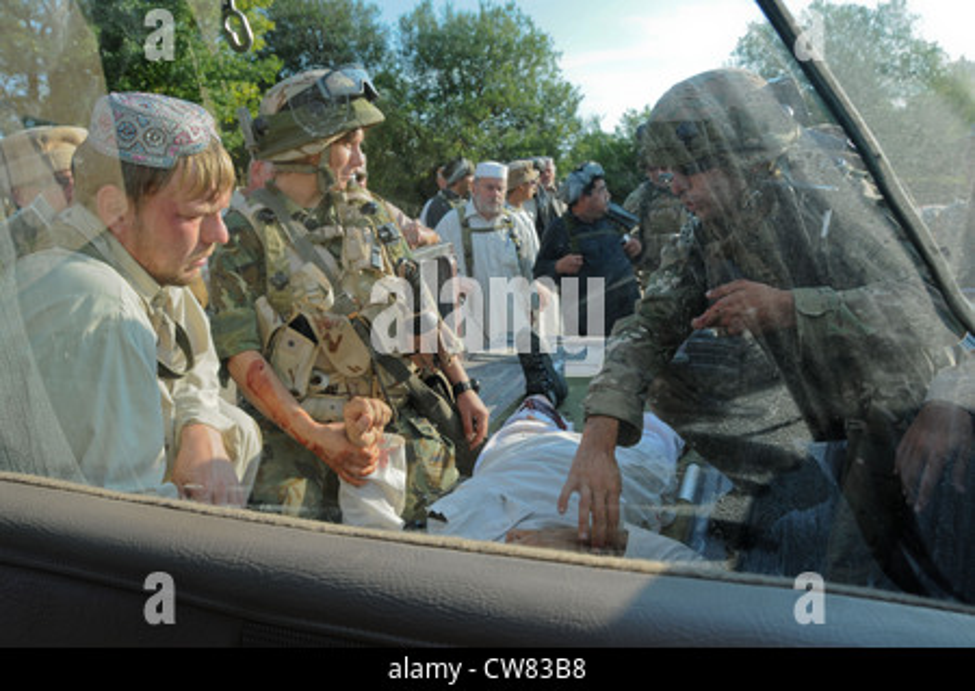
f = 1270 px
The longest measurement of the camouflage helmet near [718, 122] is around 0.26 meters.
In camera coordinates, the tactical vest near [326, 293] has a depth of 3.00 meters.
